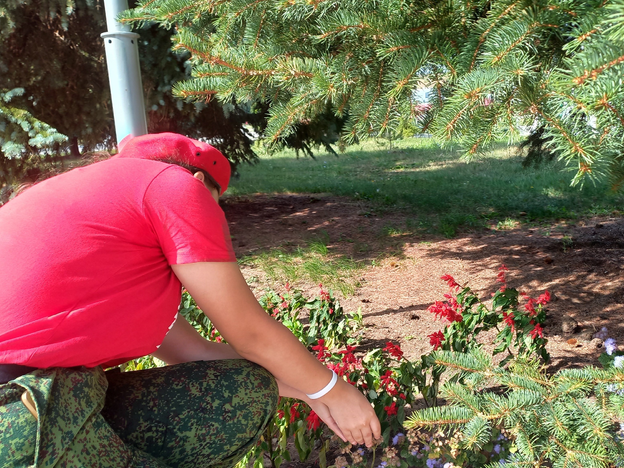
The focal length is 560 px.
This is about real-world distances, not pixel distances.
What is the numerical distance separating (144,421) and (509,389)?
1273 millimetres

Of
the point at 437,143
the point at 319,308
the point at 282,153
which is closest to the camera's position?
the point at 437,143

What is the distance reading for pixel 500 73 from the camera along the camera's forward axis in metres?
1.21

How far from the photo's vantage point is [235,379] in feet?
5.07

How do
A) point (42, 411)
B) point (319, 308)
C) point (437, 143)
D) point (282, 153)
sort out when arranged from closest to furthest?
1. point (42, 411)
2. point (437, 143)
3. point (319, 308)
4. point (282, 153)

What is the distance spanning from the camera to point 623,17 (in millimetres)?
807

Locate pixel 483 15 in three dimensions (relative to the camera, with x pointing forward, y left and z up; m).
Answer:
(1.54, -0.48, 0.61)

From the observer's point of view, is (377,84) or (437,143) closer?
(437,143)

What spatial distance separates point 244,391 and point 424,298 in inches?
86.9

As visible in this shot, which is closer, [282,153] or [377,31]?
[377,31]

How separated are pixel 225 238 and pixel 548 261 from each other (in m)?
3.39

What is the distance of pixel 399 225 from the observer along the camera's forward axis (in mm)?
5601

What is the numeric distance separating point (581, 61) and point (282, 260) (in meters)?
3.62

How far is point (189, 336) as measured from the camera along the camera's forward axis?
186 cm

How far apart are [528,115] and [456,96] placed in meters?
0.18

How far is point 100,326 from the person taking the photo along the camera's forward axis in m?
1.24

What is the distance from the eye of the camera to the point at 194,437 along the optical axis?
149 cm

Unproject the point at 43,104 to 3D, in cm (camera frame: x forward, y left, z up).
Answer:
(529, 243, 118)

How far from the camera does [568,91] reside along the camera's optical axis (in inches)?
42.5

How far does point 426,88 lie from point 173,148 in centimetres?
71

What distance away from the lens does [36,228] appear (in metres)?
1.23

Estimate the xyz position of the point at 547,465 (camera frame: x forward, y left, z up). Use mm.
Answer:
(1631, -700, -688)

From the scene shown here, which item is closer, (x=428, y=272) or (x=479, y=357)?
(x=479, y=357)
